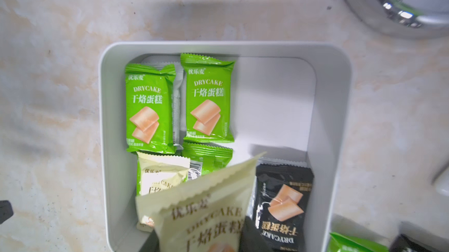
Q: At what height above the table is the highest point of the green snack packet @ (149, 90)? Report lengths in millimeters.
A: 37 mm.
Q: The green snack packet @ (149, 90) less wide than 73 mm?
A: Yes.
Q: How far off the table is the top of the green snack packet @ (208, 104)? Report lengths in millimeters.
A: 24 mm.
